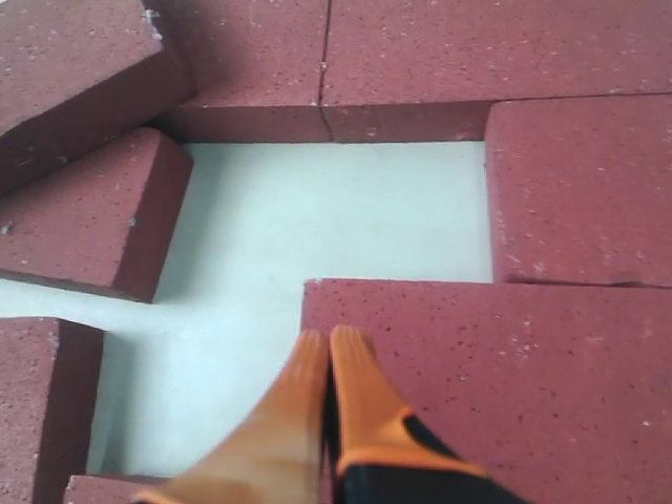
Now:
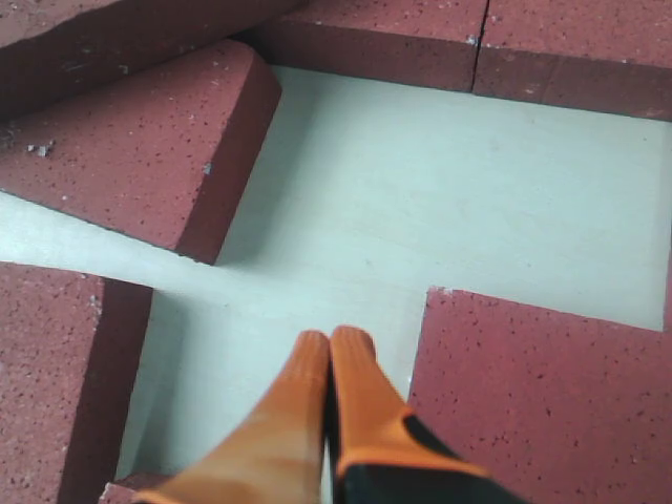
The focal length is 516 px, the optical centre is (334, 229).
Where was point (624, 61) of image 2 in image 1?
[417, 102]
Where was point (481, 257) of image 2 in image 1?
[355, 260]
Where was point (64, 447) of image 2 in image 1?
[35, 455]
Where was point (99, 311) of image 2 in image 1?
[56, 344]
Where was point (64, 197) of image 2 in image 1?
[24, 261]
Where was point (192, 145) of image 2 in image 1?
[119, 206]
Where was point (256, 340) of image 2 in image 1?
[190, 355]
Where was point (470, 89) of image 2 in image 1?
[332, 139]
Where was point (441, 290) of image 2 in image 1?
[313, 280]
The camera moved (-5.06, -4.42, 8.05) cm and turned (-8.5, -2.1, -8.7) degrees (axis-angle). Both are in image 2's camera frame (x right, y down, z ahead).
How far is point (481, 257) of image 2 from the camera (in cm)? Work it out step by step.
Match in image 1: (355, 260)
Lens distortion: small
Without the rotation = (355, 260) rotated by (8.5, 2.1, 8.7) degrees = (375, 188)
Shift in x = 375 - 481 = -106 px
Pixels from centre = 375 - 334 = 41 px
Depth = (focal length · move right - pixels from centre · move ahead) / shift = (516 · (-5.06) - 41 · 8.05) / (-106) = (-2610.96 - 330.05) / (-106) = -2941.01 / (-106) = 27.7 cm
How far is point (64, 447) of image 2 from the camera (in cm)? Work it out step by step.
Match in image 1: (35, 455)
Lens distortion: small
Without the rotation = (35, 455) rotated by (8.5, 2.1, 8.7) degrees = (49, 323)
Shift in y = 323 - 447 = -124 px
Pixels from centre = 323 - 229 = 94 px
Depth = (focal length · move down - pixels from centre · move ahead) / shift = (516 · (-4.42) - 94 · 8.05) / (-124) = (-2280.72 - 756.7) / (-124) = -3037.42 / (-124) = 24.5 cm
